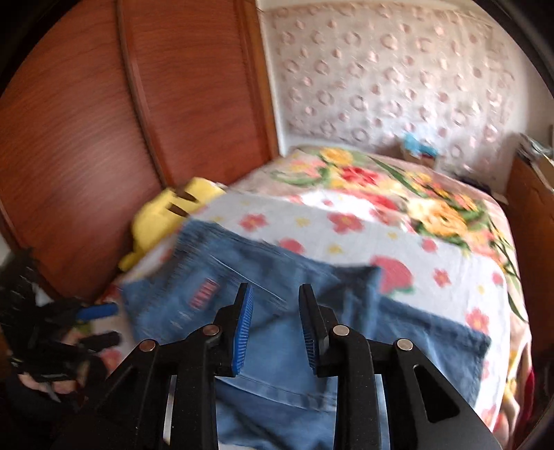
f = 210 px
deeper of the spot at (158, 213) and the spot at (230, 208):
spot at (158, 213)
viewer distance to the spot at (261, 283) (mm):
302
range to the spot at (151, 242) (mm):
567
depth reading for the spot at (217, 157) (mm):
997
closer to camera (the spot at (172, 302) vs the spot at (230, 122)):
spot at (172, 302)
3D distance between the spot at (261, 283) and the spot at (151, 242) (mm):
443
